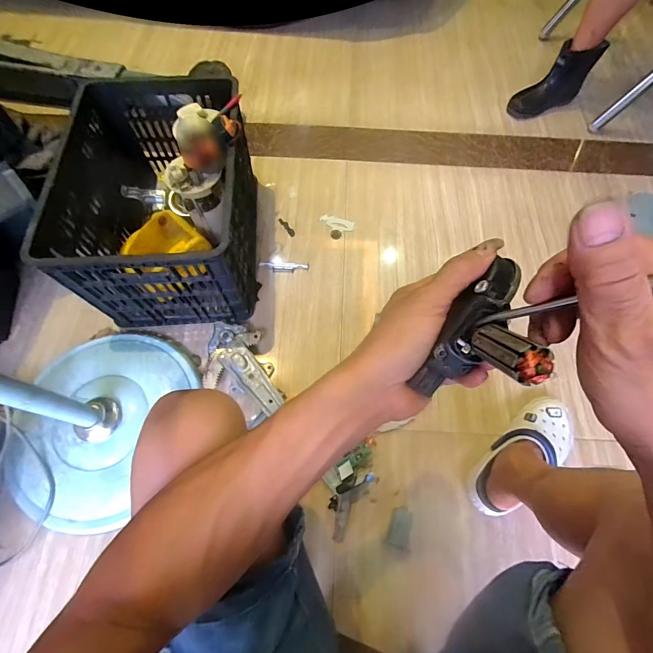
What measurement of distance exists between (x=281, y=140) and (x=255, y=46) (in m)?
0.49

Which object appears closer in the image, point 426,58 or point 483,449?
point 483,449

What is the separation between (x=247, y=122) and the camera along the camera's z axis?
3.551ft

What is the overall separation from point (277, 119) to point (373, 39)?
0.52m

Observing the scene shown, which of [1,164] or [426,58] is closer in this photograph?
[1,164]

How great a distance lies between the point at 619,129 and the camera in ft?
3.44

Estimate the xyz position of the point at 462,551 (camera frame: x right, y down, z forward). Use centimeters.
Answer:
(25.8, 42.8, 64.5)

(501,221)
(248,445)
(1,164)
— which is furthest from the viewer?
(501,221)

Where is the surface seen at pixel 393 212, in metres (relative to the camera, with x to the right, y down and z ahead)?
(0.186, -0.316, 0.947)

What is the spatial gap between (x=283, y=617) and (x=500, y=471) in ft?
1.56

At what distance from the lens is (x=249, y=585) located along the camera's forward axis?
28.7 centimetres

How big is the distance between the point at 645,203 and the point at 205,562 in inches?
52.35

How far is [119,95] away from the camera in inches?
29.43

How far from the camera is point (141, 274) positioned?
618 millimetres

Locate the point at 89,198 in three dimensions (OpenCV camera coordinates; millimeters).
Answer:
(-501, -271, 719)

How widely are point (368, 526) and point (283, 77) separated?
4.484 feet

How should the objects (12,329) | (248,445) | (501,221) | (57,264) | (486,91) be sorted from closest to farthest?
1. (248,445)
2. (57,264)
3. (12,329)
4. (501,221)
5. (486,91)

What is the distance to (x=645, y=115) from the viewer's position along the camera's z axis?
3.611 feet

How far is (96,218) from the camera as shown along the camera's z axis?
742 mm

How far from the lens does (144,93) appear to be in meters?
0.76

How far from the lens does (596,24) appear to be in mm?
930

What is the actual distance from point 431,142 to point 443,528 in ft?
3.38
